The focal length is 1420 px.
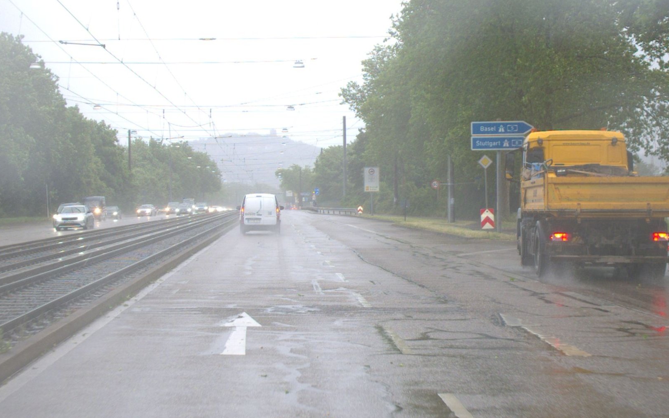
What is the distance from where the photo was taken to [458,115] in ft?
226

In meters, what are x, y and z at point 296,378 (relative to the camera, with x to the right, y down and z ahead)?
(-0.33, 1.45, 12.23)

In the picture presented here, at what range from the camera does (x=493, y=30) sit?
66.6 m

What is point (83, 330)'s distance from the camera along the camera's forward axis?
1577 centimetres

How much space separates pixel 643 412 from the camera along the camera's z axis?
403 inches

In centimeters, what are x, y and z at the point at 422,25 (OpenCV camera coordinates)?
(423, -873, 6816)

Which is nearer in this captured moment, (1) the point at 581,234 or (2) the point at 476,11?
(1) the point at 581,234

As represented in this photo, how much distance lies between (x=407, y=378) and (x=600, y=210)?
1439 centimetres

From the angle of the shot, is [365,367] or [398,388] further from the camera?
[365,367]

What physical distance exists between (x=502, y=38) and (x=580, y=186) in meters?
42.3

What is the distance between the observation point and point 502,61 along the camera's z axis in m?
65.2

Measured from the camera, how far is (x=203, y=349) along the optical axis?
47.7 feet

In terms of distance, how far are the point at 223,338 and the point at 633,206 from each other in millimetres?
12175

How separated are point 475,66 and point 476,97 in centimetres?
198

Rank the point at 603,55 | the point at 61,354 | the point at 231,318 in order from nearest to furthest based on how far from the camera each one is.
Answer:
the point at 61,354 → the point at 231,318 → the point at 603,55

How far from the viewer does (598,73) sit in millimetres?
66187

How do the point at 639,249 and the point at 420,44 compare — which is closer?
the point at 639,249

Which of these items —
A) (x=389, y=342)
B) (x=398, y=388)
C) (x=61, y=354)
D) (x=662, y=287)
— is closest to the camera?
(x=398, y=388)

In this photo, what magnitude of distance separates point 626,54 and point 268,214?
737 inches

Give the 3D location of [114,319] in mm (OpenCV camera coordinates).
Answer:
(-2707, 1351, 17403)

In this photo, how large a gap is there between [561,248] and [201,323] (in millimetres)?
10626

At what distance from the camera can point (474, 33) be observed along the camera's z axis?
62364 millimetres

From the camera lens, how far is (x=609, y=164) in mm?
30553
